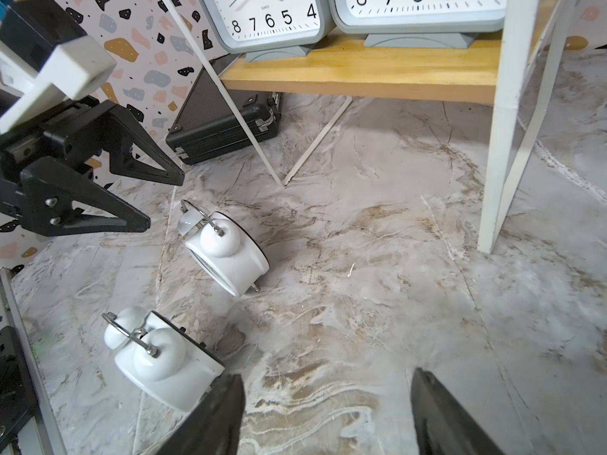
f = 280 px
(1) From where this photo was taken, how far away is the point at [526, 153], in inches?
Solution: 11.4
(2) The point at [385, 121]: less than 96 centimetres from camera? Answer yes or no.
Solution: Yes.
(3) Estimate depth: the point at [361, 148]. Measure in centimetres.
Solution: 40.6
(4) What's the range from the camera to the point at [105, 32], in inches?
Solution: 25.5
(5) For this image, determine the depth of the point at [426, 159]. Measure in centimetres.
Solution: 34.5
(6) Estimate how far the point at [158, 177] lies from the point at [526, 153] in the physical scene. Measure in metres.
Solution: 0.394
